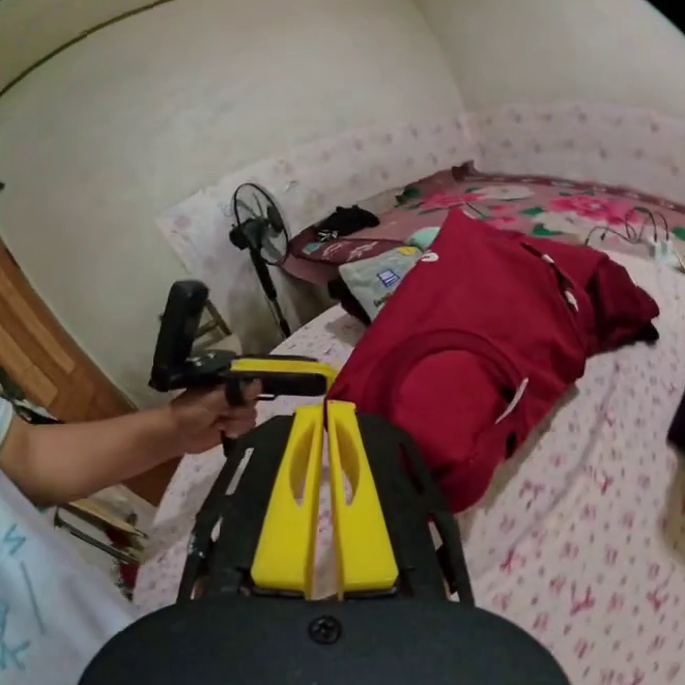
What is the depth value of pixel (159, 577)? 28.8 centimeters
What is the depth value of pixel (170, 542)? 34.5 centimeters
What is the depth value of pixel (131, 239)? 134.7 centimeters
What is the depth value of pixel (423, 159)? 198.0 centimeters
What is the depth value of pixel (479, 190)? 181.0 centimeters
